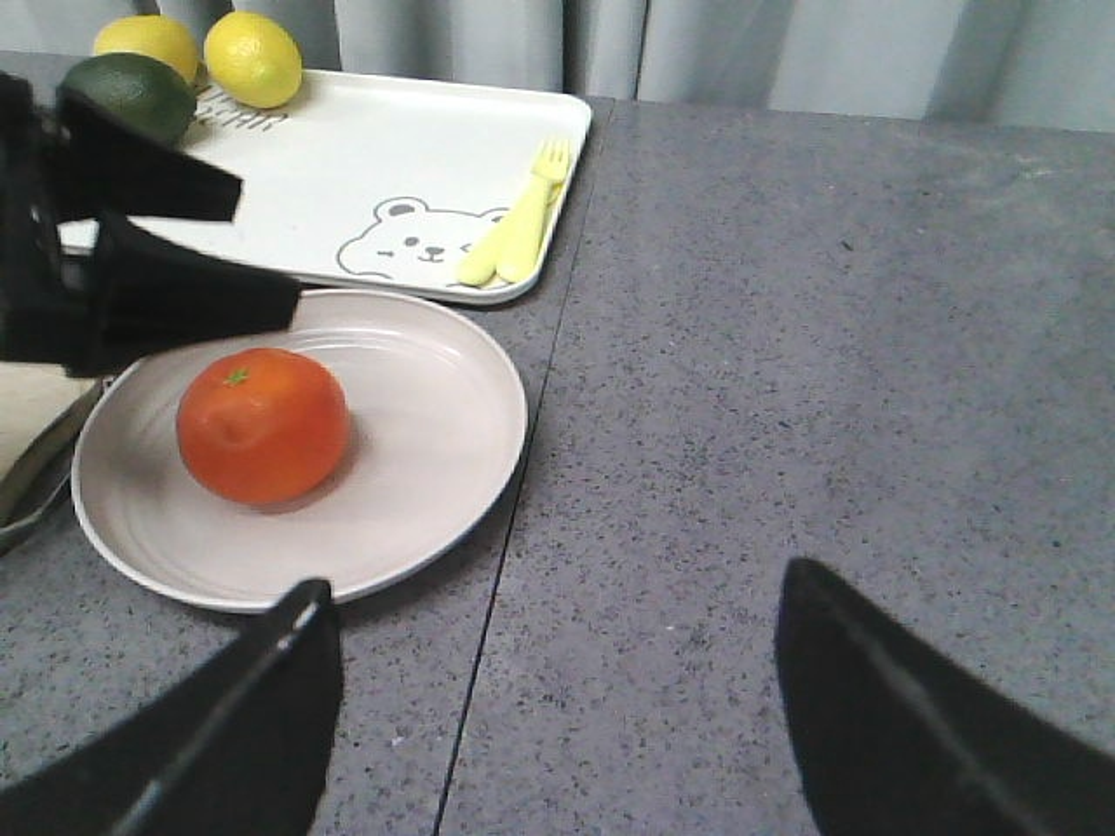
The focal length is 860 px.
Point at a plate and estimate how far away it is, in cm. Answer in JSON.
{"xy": [436, 396], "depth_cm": 43.6}
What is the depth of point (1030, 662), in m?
0.334
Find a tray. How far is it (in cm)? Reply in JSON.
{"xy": [377, 169], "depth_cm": 60.5}
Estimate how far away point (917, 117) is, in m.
0.688
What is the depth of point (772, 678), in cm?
32.8
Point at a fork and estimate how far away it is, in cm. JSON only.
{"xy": [516, 260], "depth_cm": 51.1}
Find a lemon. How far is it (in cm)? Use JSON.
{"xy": [157, 35], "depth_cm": 63.7}
